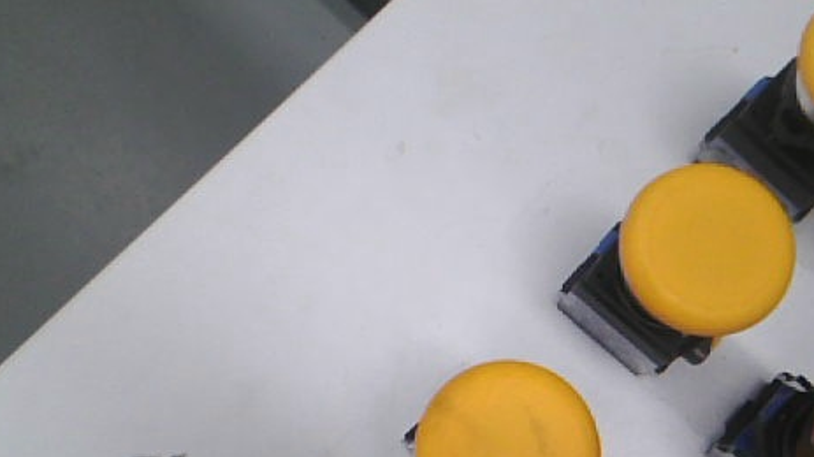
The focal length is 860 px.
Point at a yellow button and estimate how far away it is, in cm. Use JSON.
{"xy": [508, 440], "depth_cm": 17.5}
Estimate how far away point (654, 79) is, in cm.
27.2
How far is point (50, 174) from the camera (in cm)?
100.1
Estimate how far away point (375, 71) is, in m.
0.265
